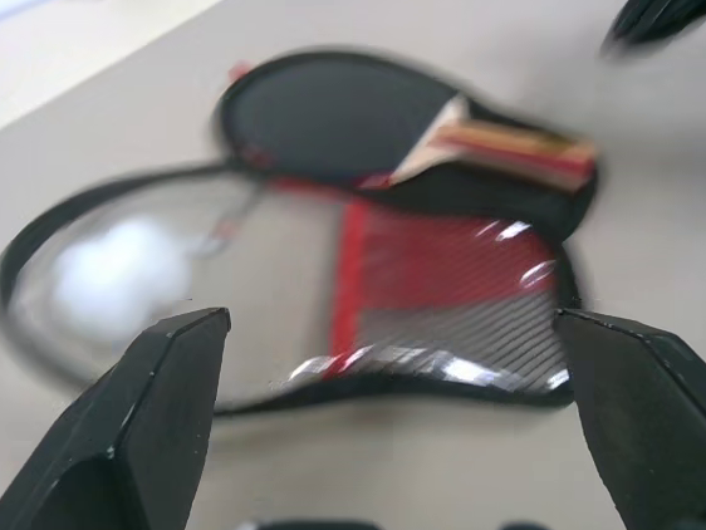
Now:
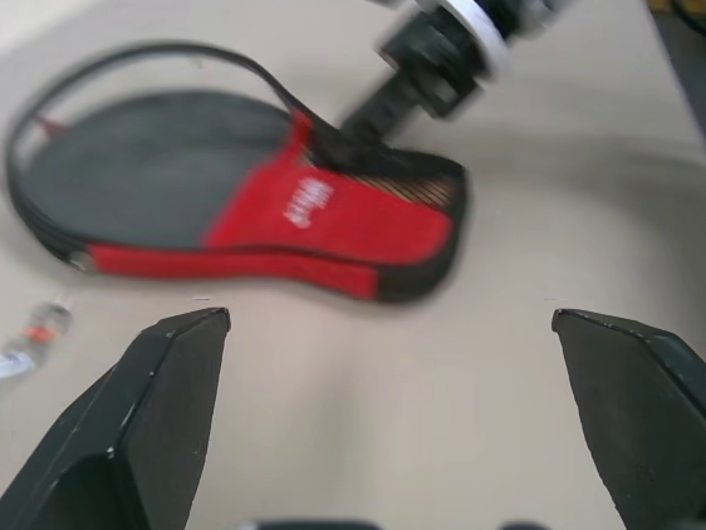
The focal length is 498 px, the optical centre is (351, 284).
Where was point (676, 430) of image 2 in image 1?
on the gripper
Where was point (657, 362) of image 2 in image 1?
on the gripper
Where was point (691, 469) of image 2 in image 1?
on the gripper
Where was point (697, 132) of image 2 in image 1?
out of view
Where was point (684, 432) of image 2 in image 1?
on the gripper
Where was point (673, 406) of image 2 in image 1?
on the gripper
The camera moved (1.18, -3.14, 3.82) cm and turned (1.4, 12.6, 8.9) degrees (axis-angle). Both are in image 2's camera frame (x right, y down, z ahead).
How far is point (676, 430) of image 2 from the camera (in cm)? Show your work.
In image 1: it moves with the camera, so can't triangulate
Depth by eye ≈ 6.6 cm
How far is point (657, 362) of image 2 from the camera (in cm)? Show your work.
In image 1: it moves with the camera, so can't triangulate
Depth by eye ≈ 7.2 cm
